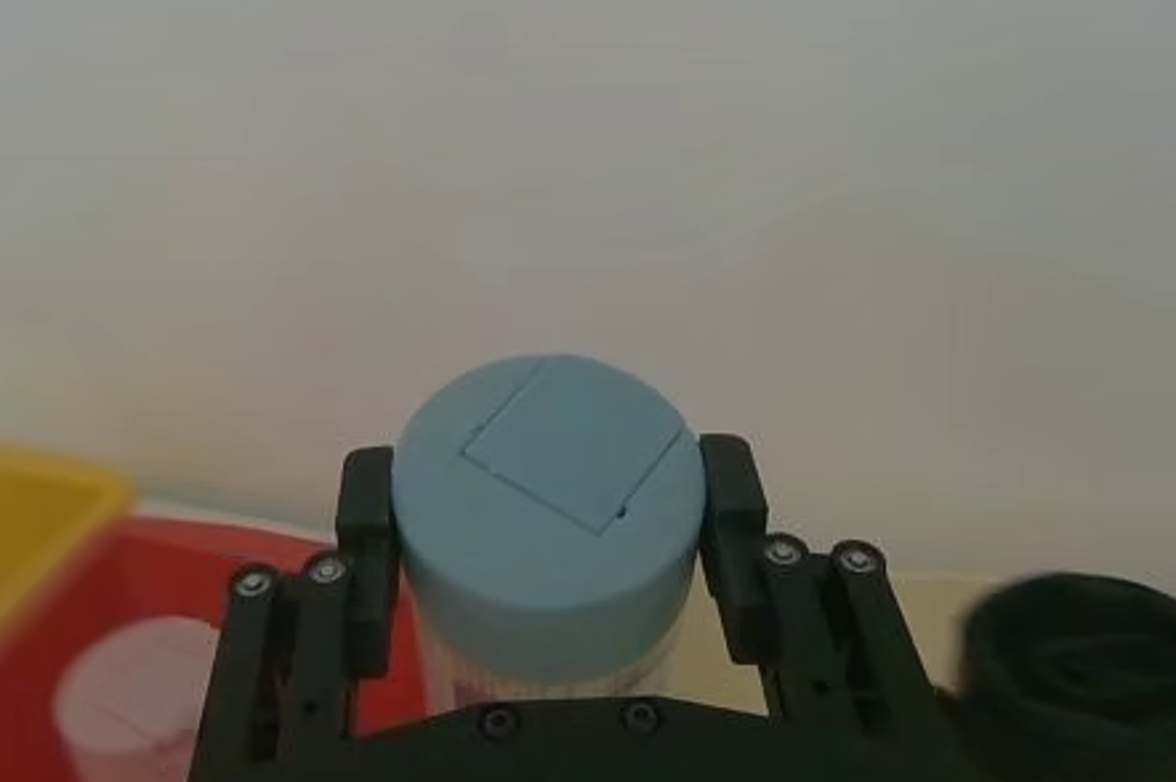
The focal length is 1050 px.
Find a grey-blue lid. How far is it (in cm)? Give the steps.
Position in the image: (541, 514)
Opposite edges: (404, 539), (701, 514)
Size in the image = √((701 - 404)² + (539 - 514)²) = 298 px
True size ≈ 4.3 cm
Distance from the camera = focal length × true size / size in the image = 1050 × 4.3 / 298 = 15.2 cm
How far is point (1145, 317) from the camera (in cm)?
33.3
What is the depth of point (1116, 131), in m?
0.310
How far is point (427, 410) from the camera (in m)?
0.166
